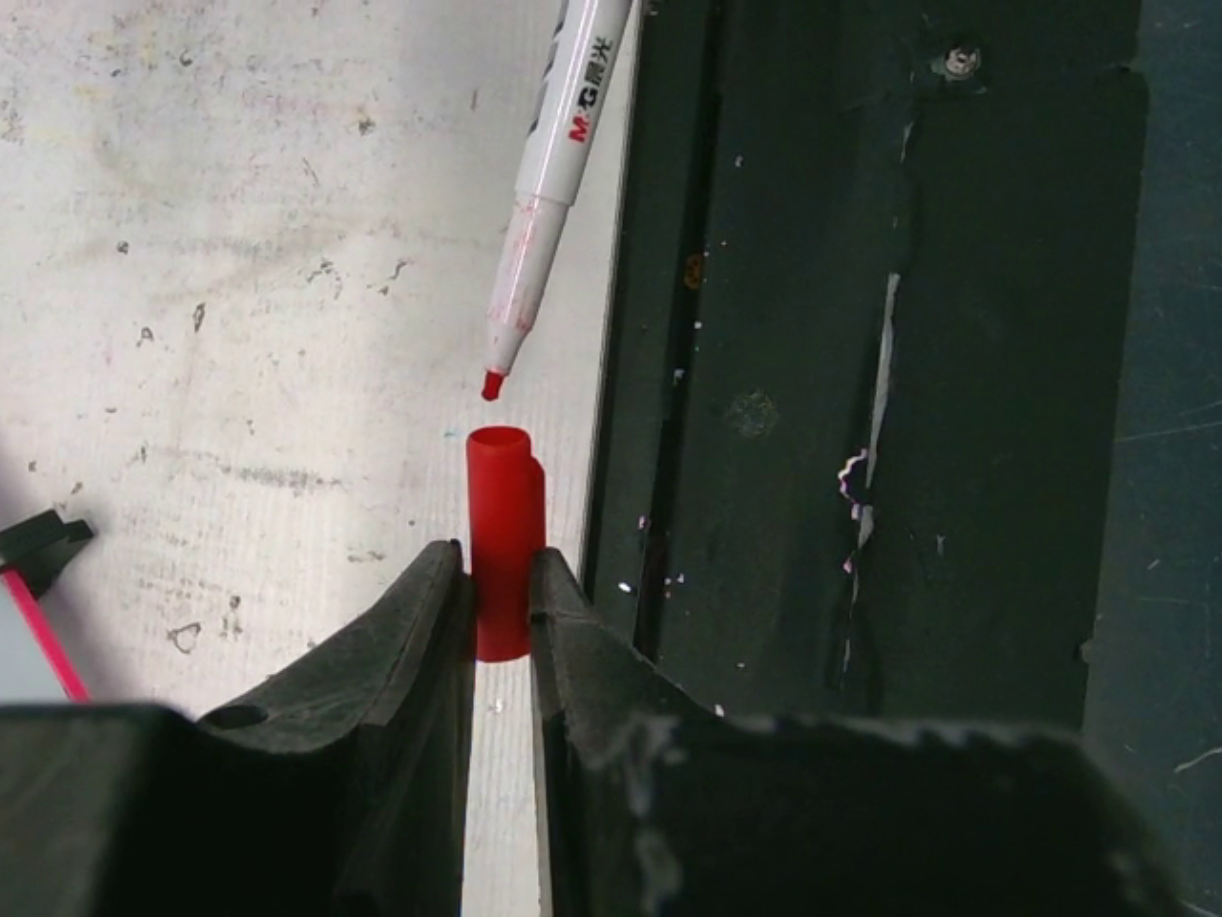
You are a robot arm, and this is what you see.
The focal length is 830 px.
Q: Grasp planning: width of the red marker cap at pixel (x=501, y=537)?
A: 13 mm
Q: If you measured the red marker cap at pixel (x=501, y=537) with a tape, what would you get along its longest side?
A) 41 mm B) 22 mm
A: A) 41 mm
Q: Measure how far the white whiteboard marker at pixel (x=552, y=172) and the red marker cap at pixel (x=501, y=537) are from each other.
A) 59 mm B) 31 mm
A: A) 59 mm
